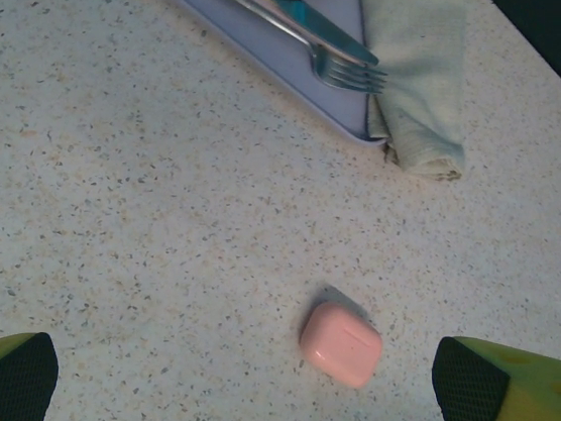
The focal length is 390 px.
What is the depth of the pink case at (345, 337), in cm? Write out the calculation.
True span ≈ 4.3 cm
Opposite edges: (325, 371), (359, 317)
Span in the image = √((359 - 325)² + (371 - 317)²) = 64 px
Depth = focal length · true span / span in the image = 390 · 4.3 / 64 = 26.2 cm
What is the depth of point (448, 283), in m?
0.33
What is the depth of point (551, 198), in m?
0.41
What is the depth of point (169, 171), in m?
0.24
